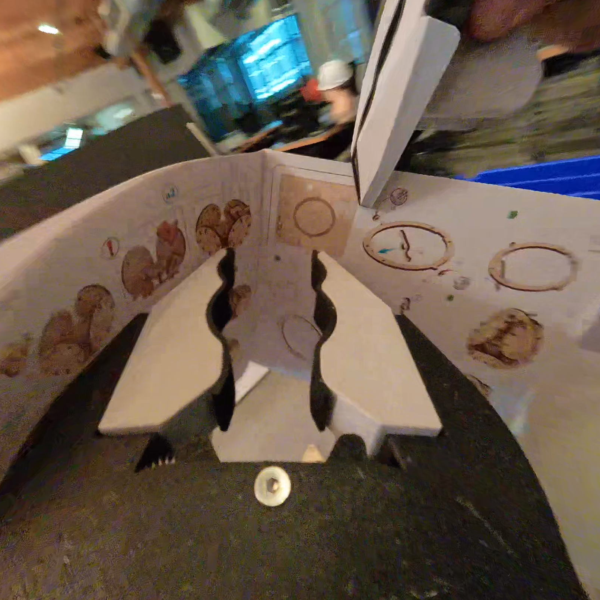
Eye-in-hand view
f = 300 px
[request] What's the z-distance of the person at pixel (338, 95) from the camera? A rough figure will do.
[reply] Approximately 2.47 m
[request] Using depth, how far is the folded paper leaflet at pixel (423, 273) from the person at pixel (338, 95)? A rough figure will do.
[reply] Approximately 2.91 m
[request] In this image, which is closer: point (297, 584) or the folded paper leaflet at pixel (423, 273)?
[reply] Point (297, 584)
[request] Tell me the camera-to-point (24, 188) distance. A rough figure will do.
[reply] Approximately 0.32 m
